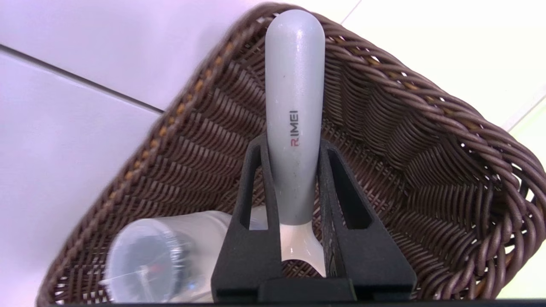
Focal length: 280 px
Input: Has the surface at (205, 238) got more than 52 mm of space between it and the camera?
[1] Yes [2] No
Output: 1
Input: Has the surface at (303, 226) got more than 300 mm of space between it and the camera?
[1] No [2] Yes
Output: 1
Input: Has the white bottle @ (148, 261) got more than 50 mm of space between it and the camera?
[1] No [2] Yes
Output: 2
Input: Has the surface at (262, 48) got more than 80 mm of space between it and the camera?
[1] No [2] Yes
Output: 2
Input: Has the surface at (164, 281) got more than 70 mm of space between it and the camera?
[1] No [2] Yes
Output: 2
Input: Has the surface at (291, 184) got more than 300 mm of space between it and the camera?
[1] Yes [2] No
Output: 2
